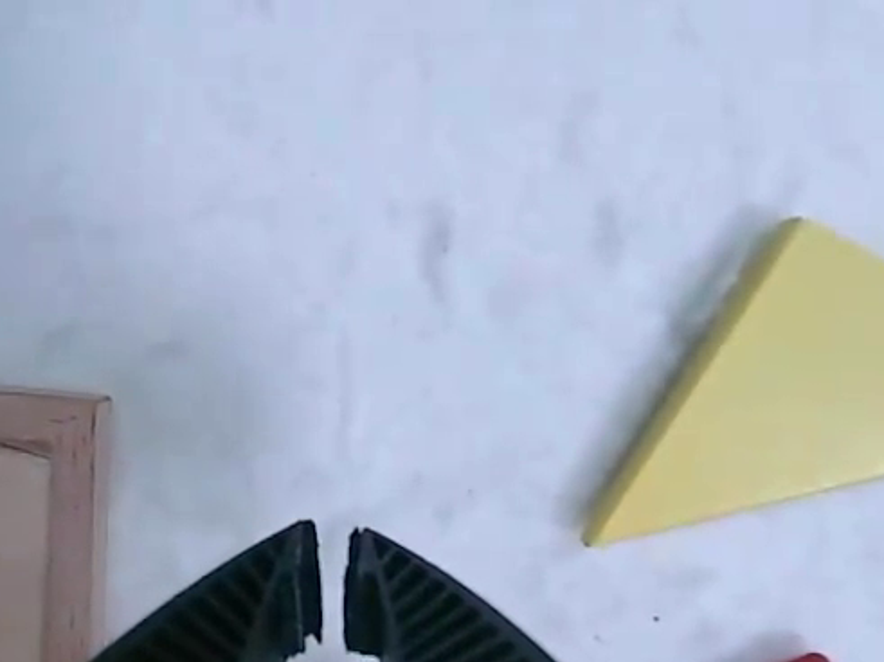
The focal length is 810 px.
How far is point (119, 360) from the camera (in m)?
0.17
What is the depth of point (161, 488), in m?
0.17
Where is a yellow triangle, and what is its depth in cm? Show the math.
Pixel: (796, 400)
Opposite edges: (687, 368), (861, 480)
Span in the image = √((861 − 687)² + (480 − 368)²) = 207 px
Real span ≈ 3.7 cm
Depth = focal length × real span / span in the image = 810 × 3.7 / 207 = 14.5 cm
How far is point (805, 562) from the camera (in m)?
0.16
